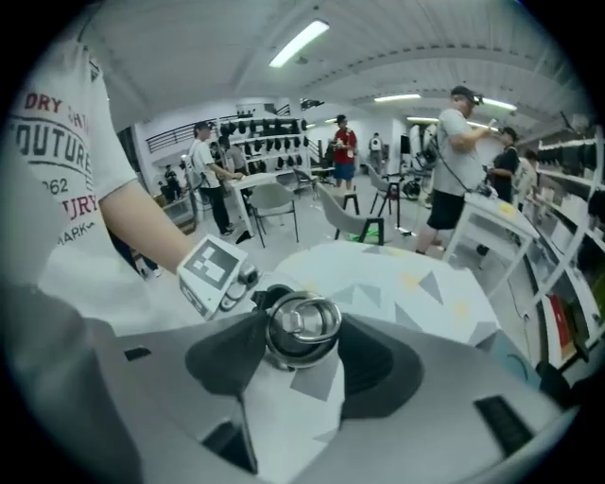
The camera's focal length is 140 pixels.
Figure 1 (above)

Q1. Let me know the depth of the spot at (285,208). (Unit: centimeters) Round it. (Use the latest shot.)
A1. 162

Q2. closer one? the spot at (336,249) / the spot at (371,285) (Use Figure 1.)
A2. spot at (371,285)

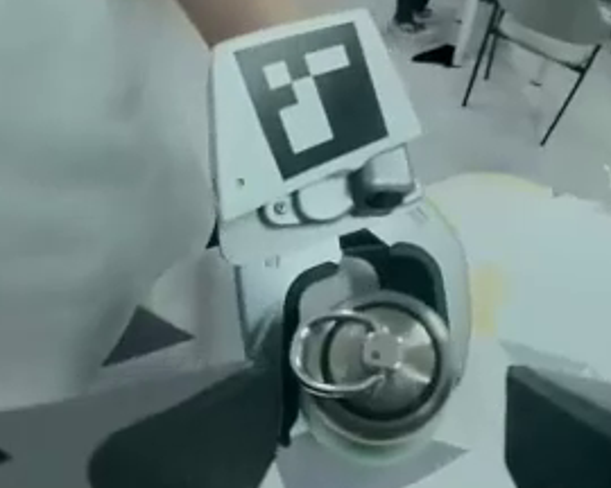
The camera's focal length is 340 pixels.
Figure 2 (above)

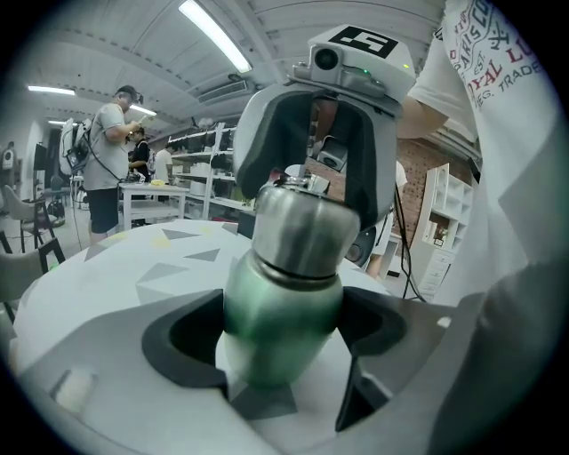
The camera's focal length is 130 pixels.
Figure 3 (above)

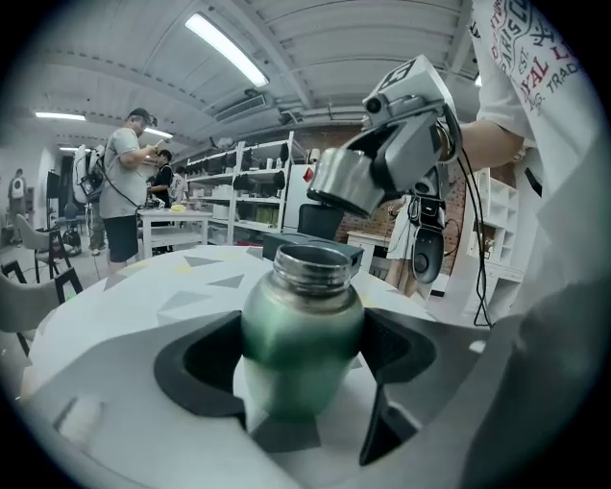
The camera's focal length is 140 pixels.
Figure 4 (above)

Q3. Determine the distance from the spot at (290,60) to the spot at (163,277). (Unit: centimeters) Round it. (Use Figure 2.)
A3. 23

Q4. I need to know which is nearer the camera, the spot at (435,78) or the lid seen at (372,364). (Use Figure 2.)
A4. lid seen at (372,364)

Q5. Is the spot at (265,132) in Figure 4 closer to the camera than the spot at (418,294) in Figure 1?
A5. no

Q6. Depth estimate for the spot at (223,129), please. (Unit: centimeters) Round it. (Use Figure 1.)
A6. 202

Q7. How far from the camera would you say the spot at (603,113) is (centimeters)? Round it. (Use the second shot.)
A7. 136

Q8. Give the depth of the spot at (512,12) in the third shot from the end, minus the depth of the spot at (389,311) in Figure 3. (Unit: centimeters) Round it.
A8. 77

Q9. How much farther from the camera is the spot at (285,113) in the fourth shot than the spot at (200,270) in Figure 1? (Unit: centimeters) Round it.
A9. 182

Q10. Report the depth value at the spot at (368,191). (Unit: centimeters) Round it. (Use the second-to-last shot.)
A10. 8

